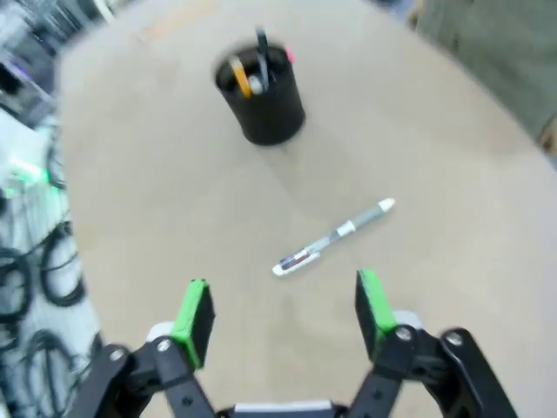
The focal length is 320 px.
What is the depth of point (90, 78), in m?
0.52
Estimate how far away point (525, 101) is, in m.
0.39
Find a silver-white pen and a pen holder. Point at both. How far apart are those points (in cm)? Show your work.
Silver-white pen: pixel (305, 256), depth ≈ 31.4 cm
Pen holder: pixel (271, 115), depth ≈ 31.7 cm
Offset in the image plane ≈ 14.8 cm
Depth offset = 31.7 - 31.4 = 0.3 cm
Distance = sqrt(offset in the image plane^2 + depth offset^2) = sqrt(14.8^2 + 0.3^2) = 14.8 cm
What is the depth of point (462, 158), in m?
0.32
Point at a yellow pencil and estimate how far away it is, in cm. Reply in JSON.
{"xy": [237, 65], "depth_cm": 26.9}
